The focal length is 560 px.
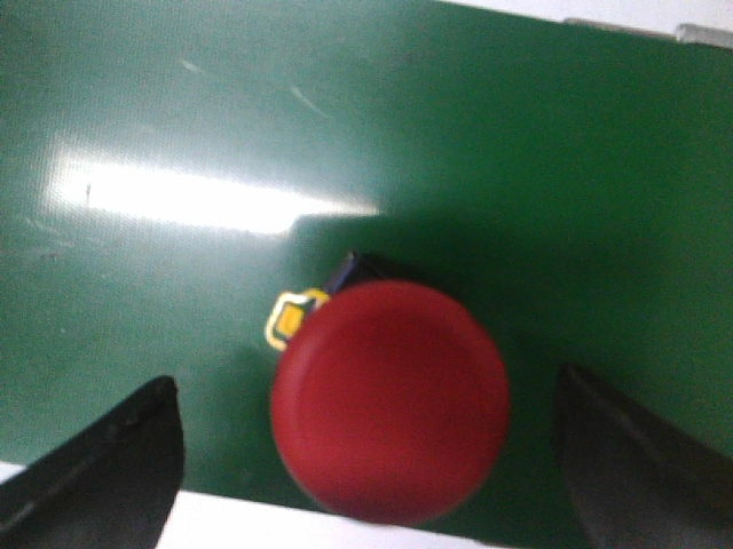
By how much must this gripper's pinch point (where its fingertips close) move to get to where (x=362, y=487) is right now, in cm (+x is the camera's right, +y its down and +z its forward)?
(-0.3, 0.8, -1.6)

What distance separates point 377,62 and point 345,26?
1.4 centimetres

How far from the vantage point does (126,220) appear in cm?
16.3

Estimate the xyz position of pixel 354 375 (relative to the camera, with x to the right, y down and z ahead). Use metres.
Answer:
(-0.001, 0.021, 0.101)

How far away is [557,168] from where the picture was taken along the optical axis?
164 mm

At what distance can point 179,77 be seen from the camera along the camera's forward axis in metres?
0.162

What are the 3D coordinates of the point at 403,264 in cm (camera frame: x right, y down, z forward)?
(1.2, 0.1, 16.4)

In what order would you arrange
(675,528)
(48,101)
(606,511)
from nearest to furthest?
1. (675,528)
2. (606,511)
3. (48,101)

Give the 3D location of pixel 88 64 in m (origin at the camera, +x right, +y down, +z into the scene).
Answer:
(-0.078, -0.056, 0.162)

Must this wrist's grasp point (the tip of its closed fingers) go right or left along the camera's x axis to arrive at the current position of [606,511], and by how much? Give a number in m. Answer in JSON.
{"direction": "right", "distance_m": 0.038}

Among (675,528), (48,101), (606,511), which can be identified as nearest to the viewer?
(675,528)

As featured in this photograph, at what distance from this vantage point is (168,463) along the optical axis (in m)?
0.106

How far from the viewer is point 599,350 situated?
166mm

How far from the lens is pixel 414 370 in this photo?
102mm

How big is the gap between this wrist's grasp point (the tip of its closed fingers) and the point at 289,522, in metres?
0.072

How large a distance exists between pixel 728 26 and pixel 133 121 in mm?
177

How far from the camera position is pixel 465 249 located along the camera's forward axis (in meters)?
0.164

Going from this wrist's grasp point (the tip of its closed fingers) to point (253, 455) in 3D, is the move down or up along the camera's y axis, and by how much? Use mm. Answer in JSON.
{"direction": "down", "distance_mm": 25}

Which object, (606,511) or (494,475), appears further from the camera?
(494,475)

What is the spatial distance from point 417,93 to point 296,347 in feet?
0.298

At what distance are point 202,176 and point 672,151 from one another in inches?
5.36

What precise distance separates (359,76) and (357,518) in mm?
117

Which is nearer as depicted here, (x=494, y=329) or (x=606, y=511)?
(x=606, y=511)

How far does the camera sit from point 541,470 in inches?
6.53

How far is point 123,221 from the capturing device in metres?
0.163

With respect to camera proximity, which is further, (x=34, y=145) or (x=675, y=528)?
(x=34, y=145)
